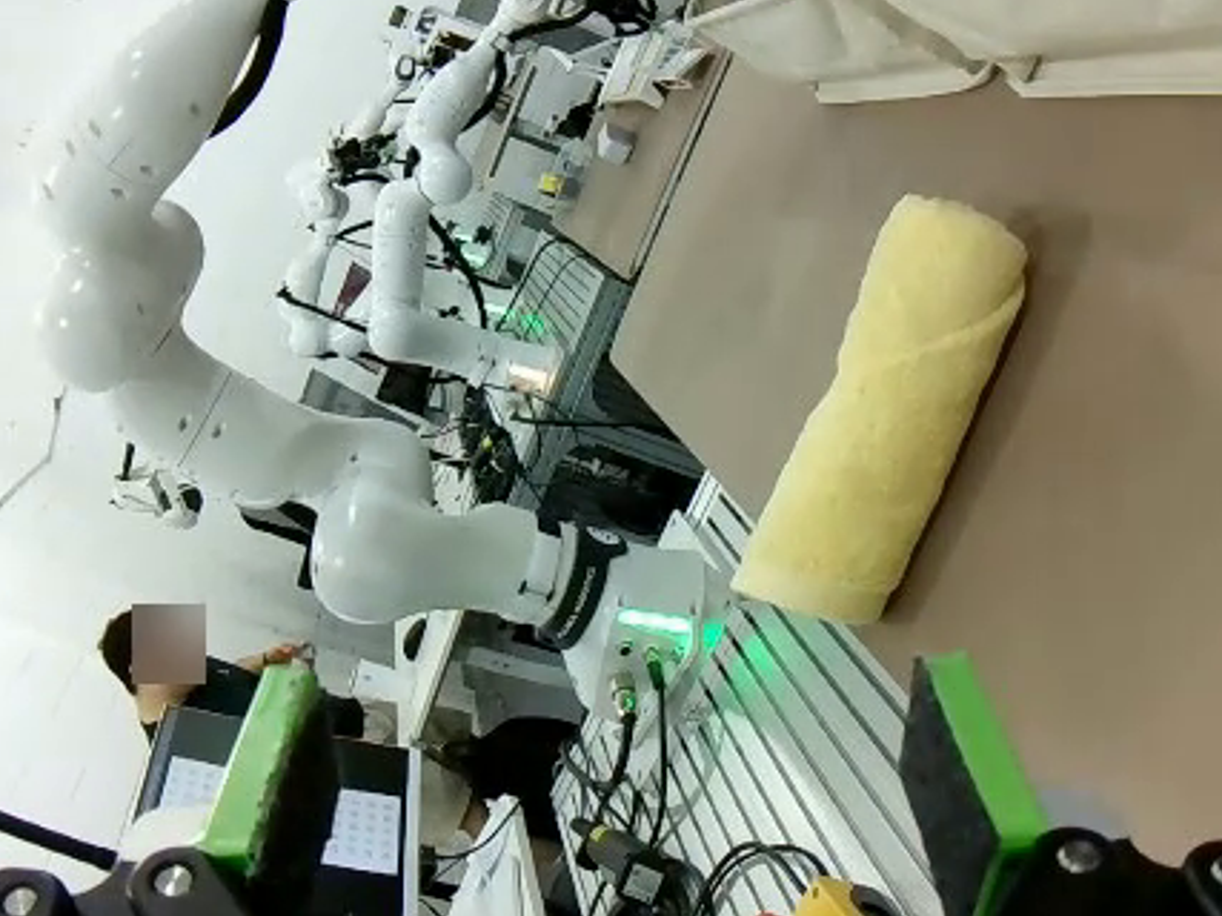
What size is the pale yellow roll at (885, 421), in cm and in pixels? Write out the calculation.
Real size ≈ 21.1 cm
Endpoints: (806, 610), (974, 212)
Apparent size = sqrt((974 - 806)^2 + (610 - 212)^2) = 432 px
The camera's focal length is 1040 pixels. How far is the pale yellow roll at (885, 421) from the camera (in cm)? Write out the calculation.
Depth = focal length * real size / apparent size = 1040 * 21.1 / 432 = 50.8 cm
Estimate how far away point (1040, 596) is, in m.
0.423
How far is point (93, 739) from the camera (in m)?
2.968
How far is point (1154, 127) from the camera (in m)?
0.443
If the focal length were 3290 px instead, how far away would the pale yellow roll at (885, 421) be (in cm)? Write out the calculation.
Depth = focal length * real size / apparent size = 3290 * 21.1 / 432 = 160.7 cm
